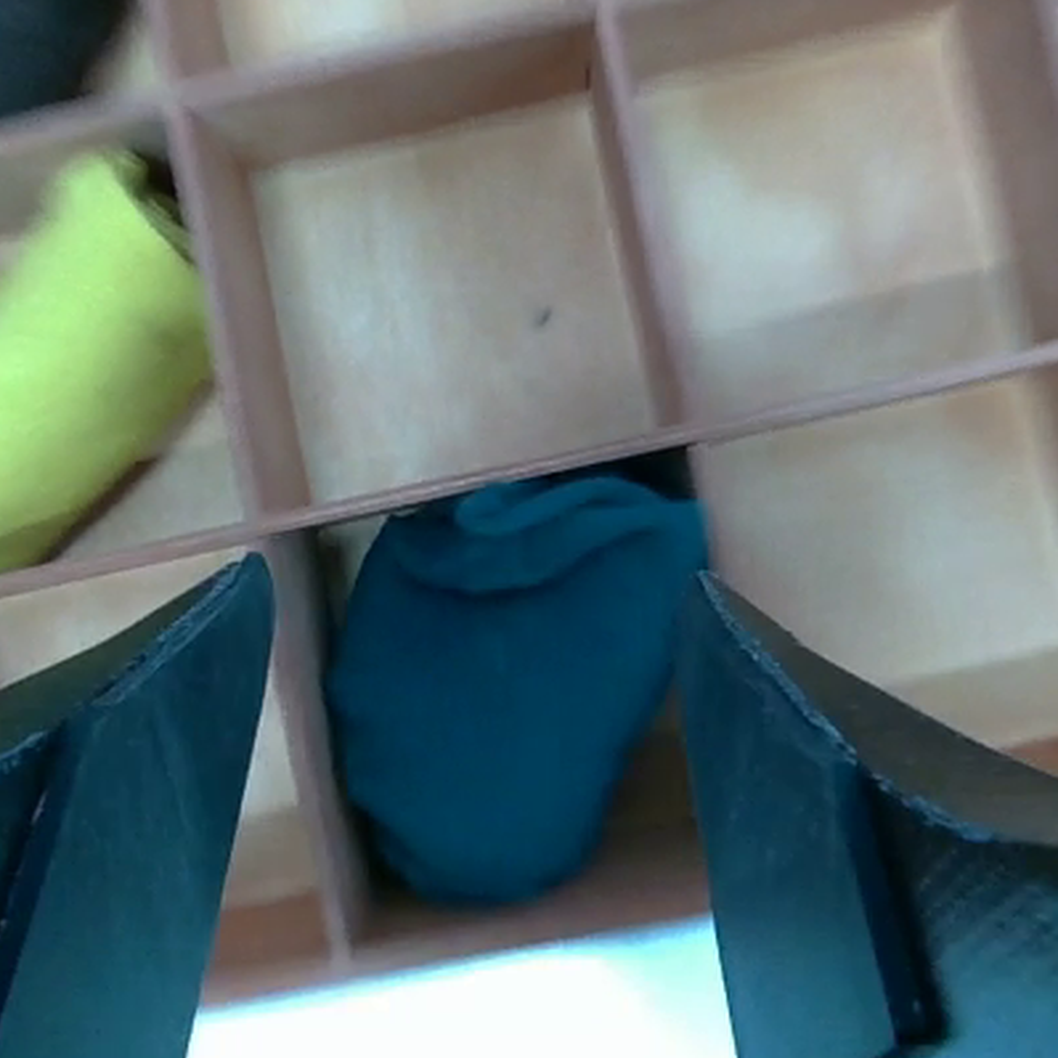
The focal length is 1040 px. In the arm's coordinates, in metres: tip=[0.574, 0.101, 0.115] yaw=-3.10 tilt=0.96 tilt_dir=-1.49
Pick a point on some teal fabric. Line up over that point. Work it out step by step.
Teal fabric: pixel (502, 661)
Going straight down, the gripper lands at: (496, 582)
Offset right in the picture ~ 0.001 m
Offset up in the picture ~ -0.014 m
Picture right, in the arm's axes = (cos(yaw), sin(yaw)) = (cos(-3.10), sin(-3.10)) = (-0.999, -0.042)
Picture up, in the arm's axes = (-sin(yaw), cos(yaw)) = (0.042, -0.999)
Move = offset right * picture right + offset up * picture up = 0.001 * (-0.999, -0.042) + (-0.014) * (0.042, -0.999) = (-0.002, 0.014) m
Goal = tip + move = (0.574, 0.101) + (-0.002, 0.014) = (0.572, 0.115) m
Distance to move = sqrt((-0.002)**2 + 0.014**2) = 0.014 m
Lined up to begin with (within 0.02 m)? 0.014 < 0.02, so yes
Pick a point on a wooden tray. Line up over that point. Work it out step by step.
Wooden tray: pixel (884, 176)
Going straight down, the gripper lands at: (496, 582)
Offset right in the picture ~ 0.086 m
Offset up in the picture ~ 0.093 m
Picture right, in the arm's axes = (cos(yaw), sin(yaw)) = (cos(-3.10), sin(-3.10)) = (-0.999, -0.042)
Picture up, in the arm's axes = (-sin(yaw), cos(yaw)) = (0.042, -0.999)
Move = offset right * picture right + offset up * picture up = 0.086 * (-0.999, -0.042) + 0.093 * (0.042, -0.999) = (-0.082, -0.097) m
Goal = tip + move = (0.574, 0.101) + (-0.082, -0.097) = (0.492, 0.004) m
Distance to move = sqrt((-0.082)**2 + (-0.097)**2) = 0.127 m
Lined up to begin with (within 0.02 m)? 0.127 >= 0.02, so no
